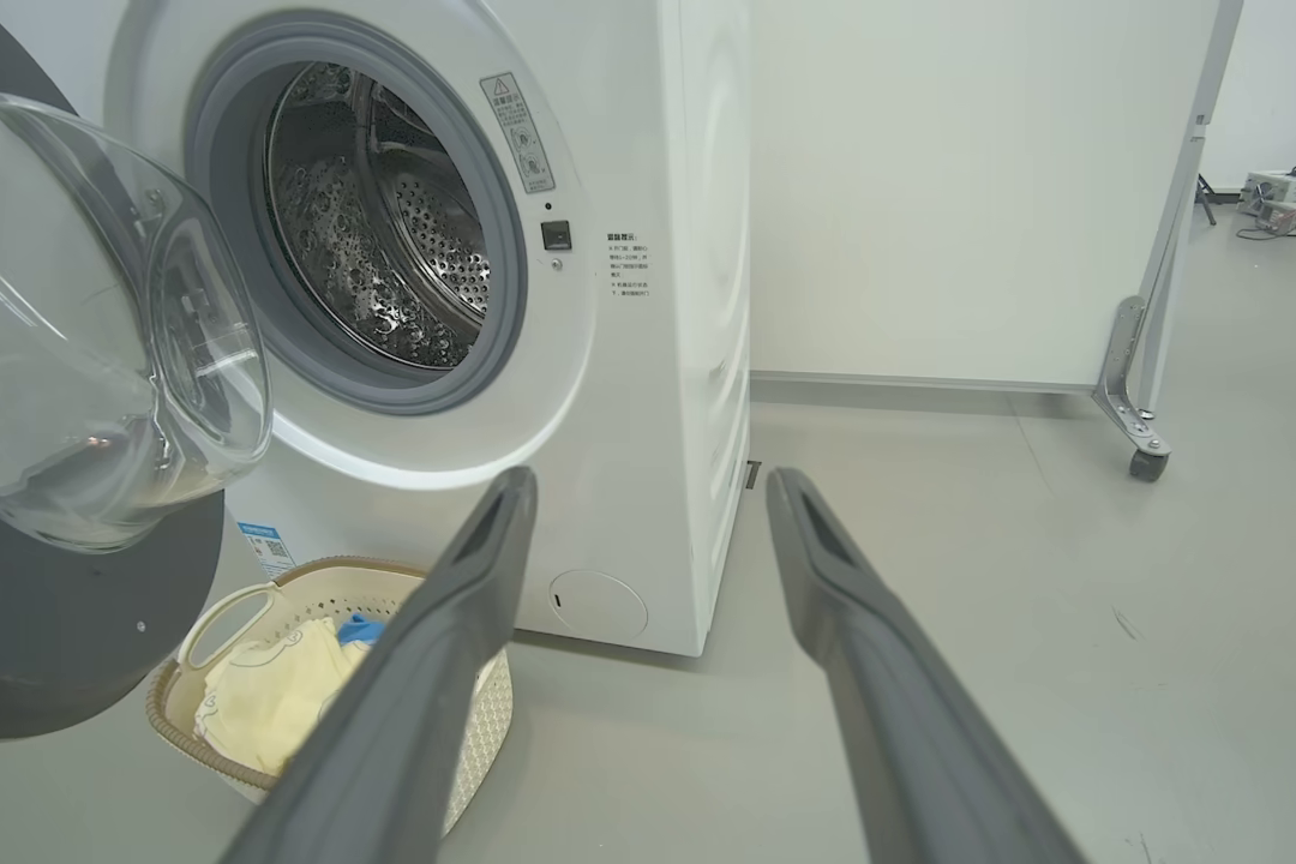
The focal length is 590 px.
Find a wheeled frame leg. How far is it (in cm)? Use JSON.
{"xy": [1111, 397], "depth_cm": 95.7}
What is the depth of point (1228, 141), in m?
2.149
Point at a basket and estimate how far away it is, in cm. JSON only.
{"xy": [337, 586], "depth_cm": 65.3}
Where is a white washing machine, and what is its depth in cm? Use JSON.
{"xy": [407, 220], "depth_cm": 72.2}
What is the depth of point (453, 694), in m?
0.075
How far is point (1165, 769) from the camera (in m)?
0.512
